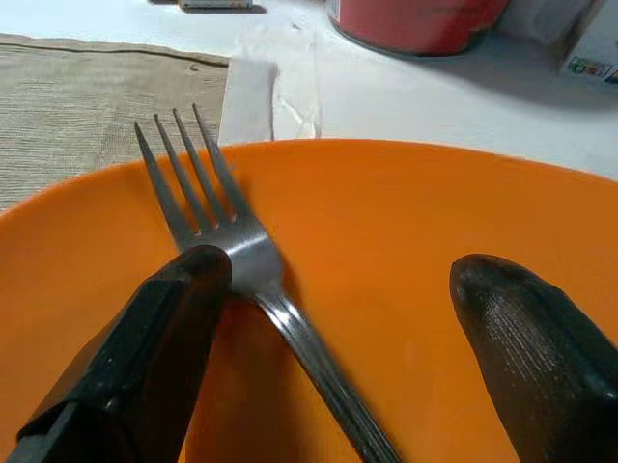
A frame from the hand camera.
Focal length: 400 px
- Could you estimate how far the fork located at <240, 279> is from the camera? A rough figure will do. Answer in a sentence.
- The fork located at <240, 279> sits about 11 centimetres away.
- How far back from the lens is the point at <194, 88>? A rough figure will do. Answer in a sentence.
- The camera is 19 centimetres from the point at <194, 88>.
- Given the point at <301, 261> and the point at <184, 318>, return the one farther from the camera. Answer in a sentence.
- It's the point at <301, 261>.
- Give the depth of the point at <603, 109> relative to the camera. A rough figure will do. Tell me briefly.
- Maybe 20 centimetres.
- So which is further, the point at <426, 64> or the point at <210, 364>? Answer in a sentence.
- The point at <426, 64>, it's more distant.
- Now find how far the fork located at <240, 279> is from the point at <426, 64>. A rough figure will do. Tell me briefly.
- Roughly 18 centimetres in a straight line.
